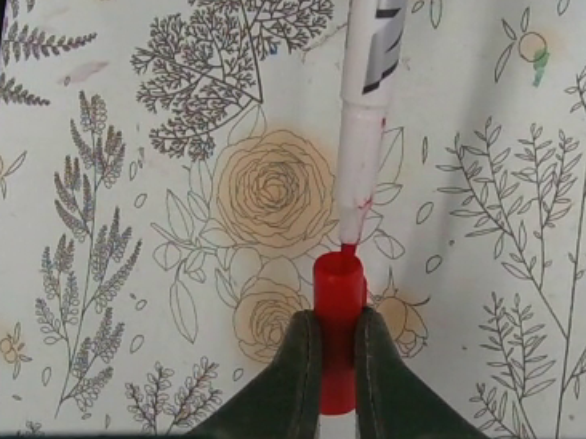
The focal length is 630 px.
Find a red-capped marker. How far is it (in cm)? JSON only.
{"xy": [338, 277], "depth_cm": 13.3}
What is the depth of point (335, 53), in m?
0.19
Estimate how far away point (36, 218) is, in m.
0.21
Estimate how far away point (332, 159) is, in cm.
19.4
